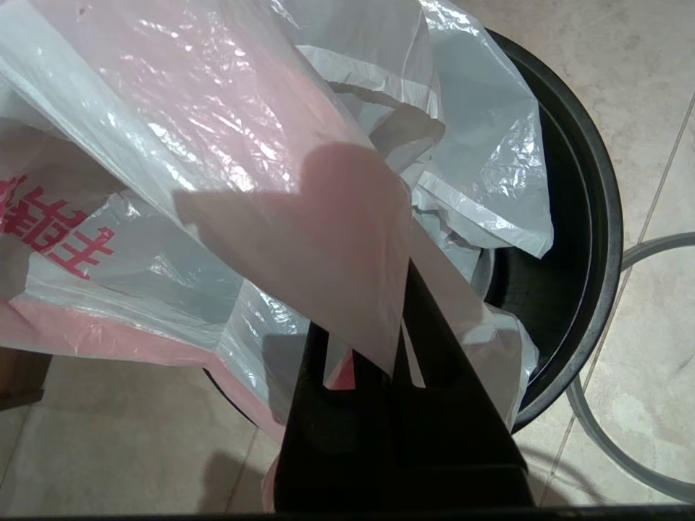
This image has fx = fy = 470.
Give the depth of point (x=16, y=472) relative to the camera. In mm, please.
Estimated at 604 mm.
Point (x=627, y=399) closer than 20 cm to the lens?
nope
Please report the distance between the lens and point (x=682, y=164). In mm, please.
I'd estimate 462 mm.
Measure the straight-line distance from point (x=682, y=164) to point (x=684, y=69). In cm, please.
About 9.3 cm apart.
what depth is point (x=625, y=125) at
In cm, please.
Roughly 47.6 cm from the viewpoint.
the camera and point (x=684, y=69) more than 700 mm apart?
nope
